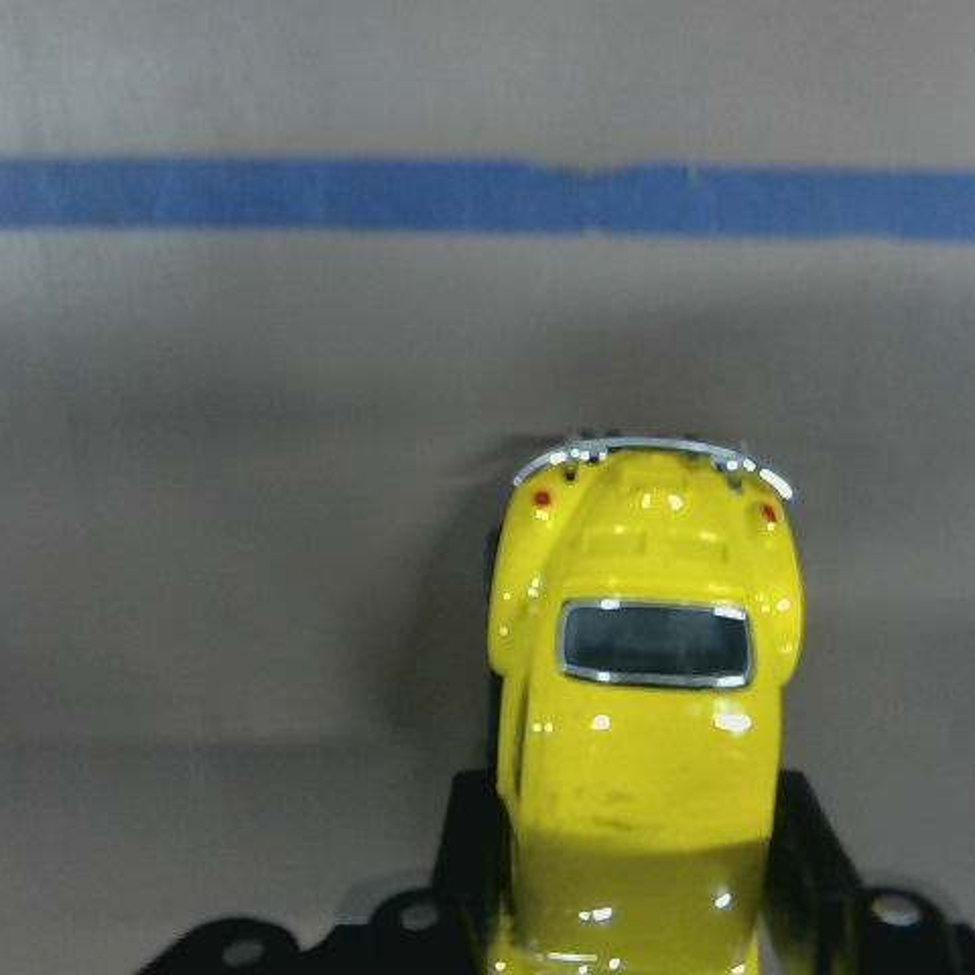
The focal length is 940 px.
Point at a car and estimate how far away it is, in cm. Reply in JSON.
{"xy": [648, 594], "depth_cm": 13.1}
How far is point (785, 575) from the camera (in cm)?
13.6
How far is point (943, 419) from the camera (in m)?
0.15
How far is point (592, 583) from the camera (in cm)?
13.1
